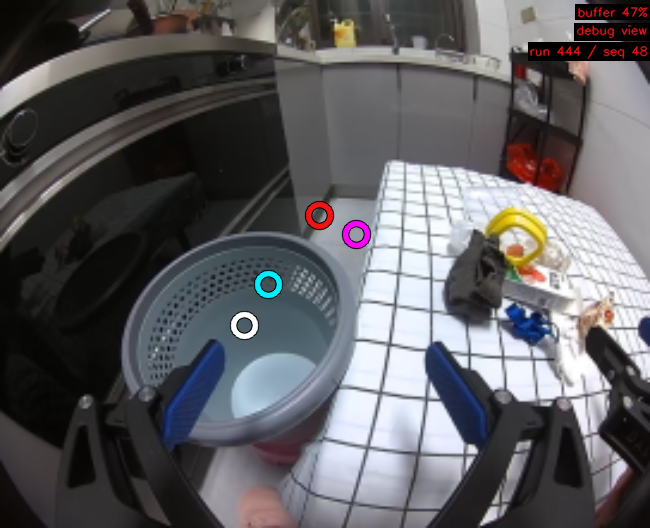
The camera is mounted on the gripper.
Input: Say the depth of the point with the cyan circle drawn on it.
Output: Approx. 0.374 meters
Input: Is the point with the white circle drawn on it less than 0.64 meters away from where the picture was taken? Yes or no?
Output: Yes
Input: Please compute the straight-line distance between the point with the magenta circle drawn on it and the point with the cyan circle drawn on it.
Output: Approx. 0.776 meters
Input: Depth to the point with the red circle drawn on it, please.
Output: Approx. 1.194 meters
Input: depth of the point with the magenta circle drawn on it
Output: Approx. 1.093 meters
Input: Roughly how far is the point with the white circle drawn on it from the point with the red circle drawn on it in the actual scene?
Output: Approx. 0.888 meters
